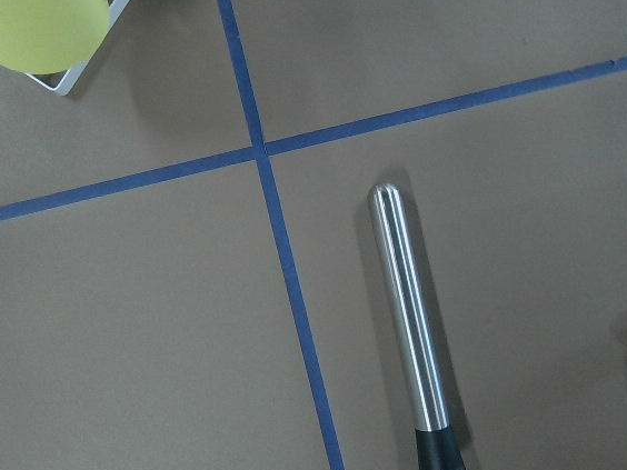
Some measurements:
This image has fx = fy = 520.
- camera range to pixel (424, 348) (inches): 14
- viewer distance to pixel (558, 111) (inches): 15
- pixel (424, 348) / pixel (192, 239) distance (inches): 7
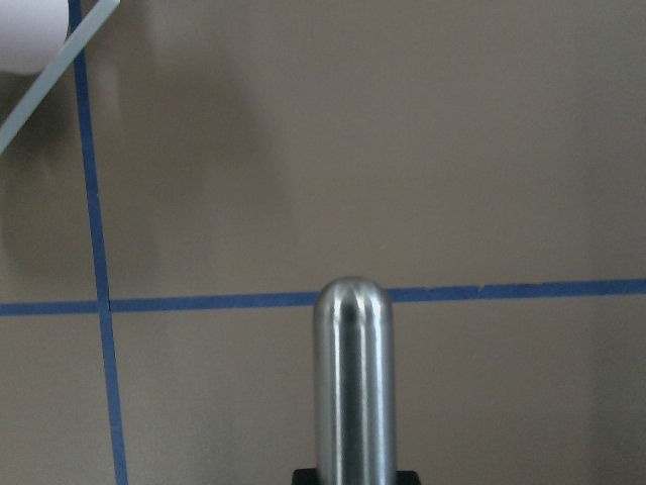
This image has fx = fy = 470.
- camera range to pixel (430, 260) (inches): 13
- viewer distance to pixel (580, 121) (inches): 12
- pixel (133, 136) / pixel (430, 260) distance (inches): 9
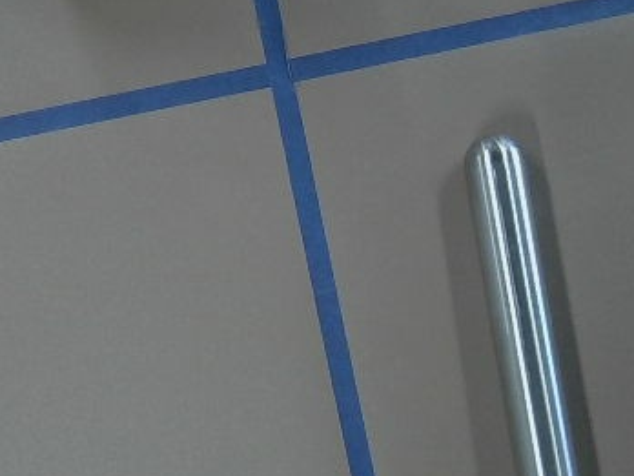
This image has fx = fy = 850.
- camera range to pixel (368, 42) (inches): 14
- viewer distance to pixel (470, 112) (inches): 14
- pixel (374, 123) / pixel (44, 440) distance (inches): 8
